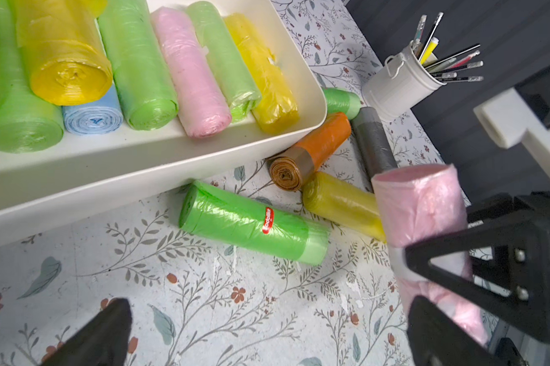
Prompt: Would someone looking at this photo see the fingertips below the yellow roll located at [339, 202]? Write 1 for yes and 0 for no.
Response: 1.

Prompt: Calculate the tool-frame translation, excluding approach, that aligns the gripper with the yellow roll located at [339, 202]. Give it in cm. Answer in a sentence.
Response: To line the gripper up with the yellow roll located at [339, 202] in its own frame, it should move 8.4 cm to the right and 10.6 cm down.

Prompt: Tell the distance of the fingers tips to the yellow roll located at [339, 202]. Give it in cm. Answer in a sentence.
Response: Measured from the fingertips, the yellow roll located at [339, 202] is 24.2 cm away.

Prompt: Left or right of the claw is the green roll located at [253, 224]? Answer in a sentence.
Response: Measured against the claw, the green roll located at [253, 224] lies left.

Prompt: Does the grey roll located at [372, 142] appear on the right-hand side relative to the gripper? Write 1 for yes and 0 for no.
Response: 1

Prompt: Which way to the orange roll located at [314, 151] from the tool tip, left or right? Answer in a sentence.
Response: The orange roll located at [314, 151] is positioned to the gripper's right.

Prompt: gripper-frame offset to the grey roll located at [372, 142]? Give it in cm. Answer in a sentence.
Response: The fingertips will meet the grey roll located at [372, 142] after a gripper-frame move of 16.3 cm to the right, 9.4 cm down and 33.1 cm forward.

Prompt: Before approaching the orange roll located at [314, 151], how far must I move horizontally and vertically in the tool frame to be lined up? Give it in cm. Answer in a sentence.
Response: The sideways and vertical offset from the gripper's axis to the orange roll located at [314, 151] is 5.6 cm to the right and 6.1 cm down.

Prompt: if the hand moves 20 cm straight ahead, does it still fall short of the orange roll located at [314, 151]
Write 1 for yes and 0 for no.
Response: 1

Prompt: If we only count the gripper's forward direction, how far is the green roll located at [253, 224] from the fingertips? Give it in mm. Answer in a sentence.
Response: Moving straight along its axis, the tool tip reaches the level of the green roll located at [253, 224] after 137 mm.

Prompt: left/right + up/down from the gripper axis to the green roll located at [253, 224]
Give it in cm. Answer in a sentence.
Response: Aligning the claw with the green roll located at [253, 224] in the gripper's own frame takes 1.2 cm to the left and 8.0 cm down.

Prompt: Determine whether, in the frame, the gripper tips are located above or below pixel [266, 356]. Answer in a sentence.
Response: In the frame, the gripper tips are above pixel [266, 356].

